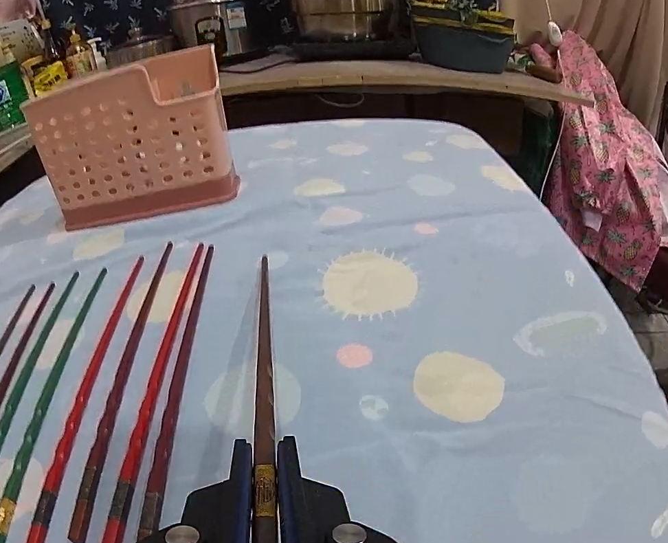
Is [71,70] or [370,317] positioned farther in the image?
[71,70]

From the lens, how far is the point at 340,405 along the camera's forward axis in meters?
0.197

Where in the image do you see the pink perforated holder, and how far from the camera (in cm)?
(133, 162), 34.9 cm

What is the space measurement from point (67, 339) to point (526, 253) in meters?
0.330

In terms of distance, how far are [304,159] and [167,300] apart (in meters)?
0.247

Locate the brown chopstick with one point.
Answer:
[265, 382]

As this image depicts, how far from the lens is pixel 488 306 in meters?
0.251

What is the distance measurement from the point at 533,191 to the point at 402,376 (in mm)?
929

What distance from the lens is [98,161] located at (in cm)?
34.3

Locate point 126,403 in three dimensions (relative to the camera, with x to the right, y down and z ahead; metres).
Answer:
(-0.110, 0.069, 0.201)

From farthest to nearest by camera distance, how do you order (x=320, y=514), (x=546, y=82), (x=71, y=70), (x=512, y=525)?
(x=71, y=70) > (x=546, y=82) > (x=512, y=525) > (x=320, y=514)

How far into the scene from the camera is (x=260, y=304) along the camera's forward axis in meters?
0.255

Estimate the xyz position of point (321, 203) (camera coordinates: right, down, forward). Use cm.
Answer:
(-0.9, -5.9, 36.2)

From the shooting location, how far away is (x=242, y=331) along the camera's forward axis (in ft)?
0.795

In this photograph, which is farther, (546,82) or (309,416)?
(546,82)

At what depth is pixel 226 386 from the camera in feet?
0.687

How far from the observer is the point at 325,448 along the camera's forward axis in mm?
178

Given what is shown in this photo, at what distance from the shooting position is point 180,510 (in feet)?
0.500

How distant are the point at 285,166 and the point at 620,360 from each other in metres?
0.354
